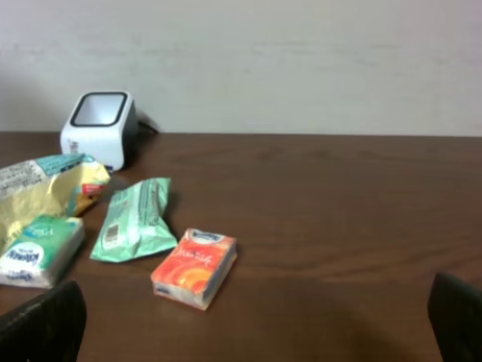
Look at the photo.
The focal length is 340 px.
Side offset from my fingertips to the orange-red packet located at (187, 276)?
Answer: 54 mm to the left
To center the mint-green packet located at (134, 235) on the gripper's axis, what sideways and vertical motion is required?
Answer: 114 mm to the left and 108 mm down
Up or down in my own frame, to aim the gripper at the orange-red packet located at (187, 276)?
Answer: down
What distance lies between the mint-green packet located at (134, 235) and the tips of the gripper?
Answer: ~259 mm
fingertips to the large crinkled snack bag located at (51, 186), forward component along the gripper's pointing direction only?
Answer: ~251 mm
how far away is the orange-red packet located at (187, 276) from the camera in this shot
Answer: ~284 mm
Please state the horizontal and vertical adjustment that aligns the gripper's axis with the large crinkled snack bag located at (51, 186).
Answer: 214 mm to the left and 77 mm down
